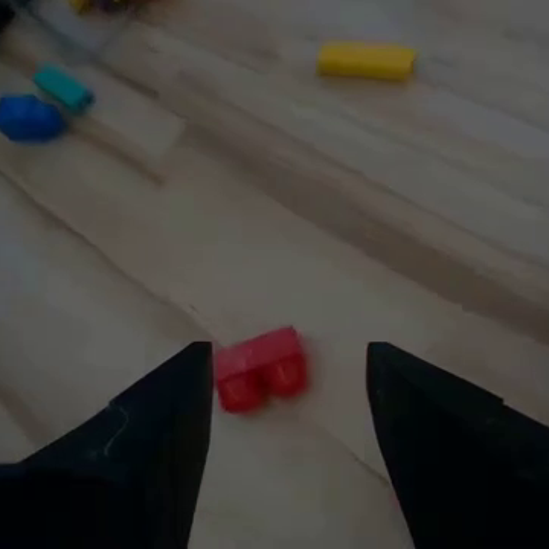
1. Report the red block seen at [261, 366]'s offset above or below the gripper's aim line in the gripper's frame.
down by 4.0 in
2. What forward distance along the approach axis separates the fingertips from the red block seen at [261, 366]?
6.6 in
